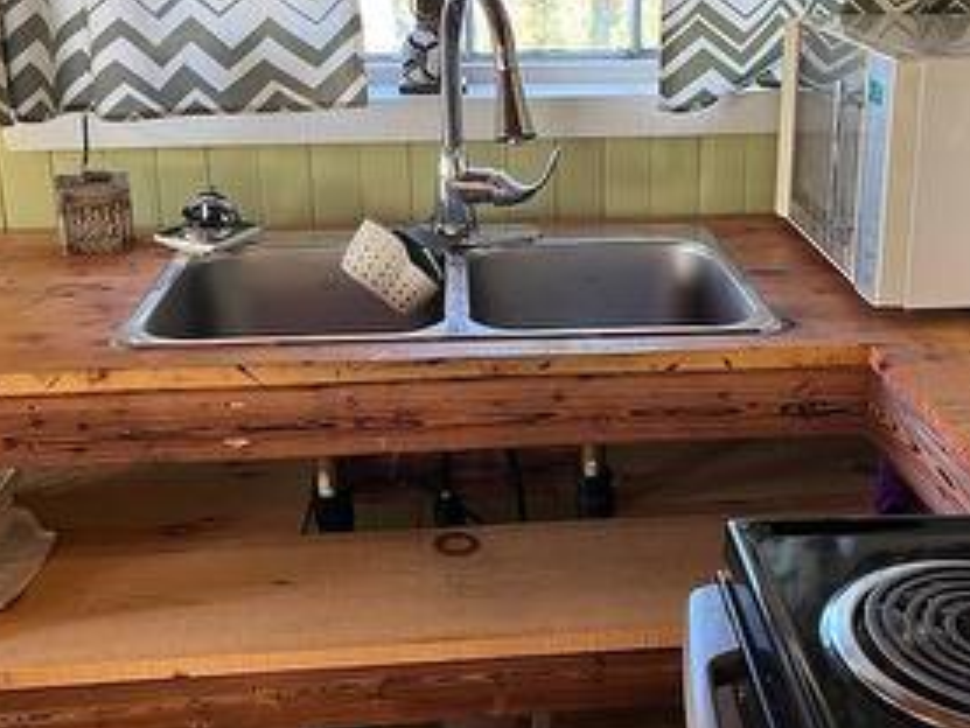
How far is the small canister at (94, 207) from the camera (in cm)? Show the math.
Endpoints: (94, 169), (94, 255)
Physical span ~ 12.3 cm
Span in the image = 255 - 169 = 86 px
Focal length ~ 1300 px
Depth = focal length * physical span / span in the image = 1300 * 12.3 / 86 = 185.9 cm
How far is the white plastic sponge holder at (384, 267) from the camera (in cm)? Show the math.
Endpoints: (350, 237), (436, 297)
Physical span ~ 15.0 cm
Span in the image = sqrt((436 - 350)**2 + (297 - 237)**2) = 105 px
Depth = focal length * physical span / span in the image = 1300 * 15.0 / 105 = 185.7 cm
